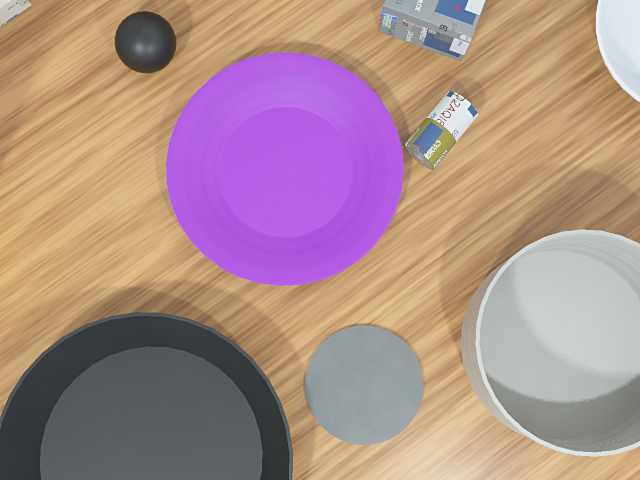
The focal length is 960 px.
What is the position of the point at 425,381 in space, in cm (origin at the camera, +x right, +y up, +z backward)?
(8.9, -12.0, -81.2)

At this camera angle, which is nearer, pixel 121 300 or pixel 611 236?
pixel 611 236

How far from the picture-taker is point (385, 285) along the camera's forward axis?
2.698 feet

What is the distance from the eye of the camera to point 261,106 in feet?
2.747

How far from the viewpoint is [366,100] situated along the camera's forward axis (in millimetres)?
824

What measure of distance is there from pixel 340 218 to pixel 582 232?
8.07 inches

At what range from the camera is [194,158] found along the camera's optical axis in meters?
0.824

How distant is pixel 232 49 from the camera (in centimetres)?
85.0

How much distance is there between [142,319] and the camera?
2.555 ft

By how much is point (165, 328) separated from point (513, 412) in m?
0.299

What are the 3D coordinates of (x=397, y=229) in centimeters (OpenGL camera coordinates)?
(6.7, 0.9, -82.9)

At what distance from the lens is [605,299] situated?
81.7 centimetres

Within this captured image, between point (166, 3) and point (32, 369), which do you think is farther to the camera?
point (166, 3)

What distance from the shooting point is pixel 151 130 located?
84.0cm

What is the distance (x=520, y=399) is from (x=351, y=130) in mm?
270

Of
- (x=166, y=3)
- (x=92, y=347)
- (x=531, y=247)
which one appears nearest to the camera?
(x=531, y=247)

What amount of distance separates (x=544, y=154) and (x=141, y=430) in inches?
16.48
